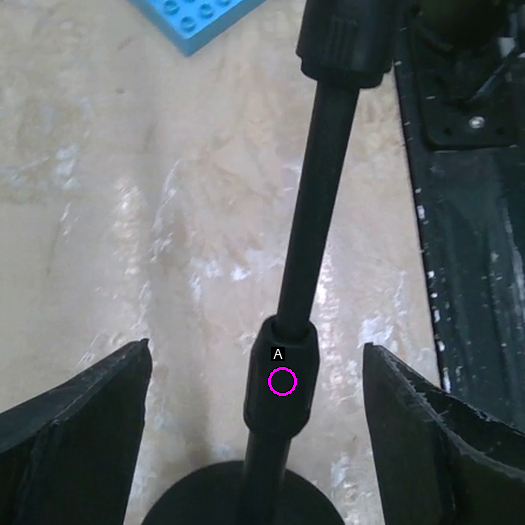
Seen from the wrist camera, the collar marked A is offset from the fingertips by 0.8 cm to the right.
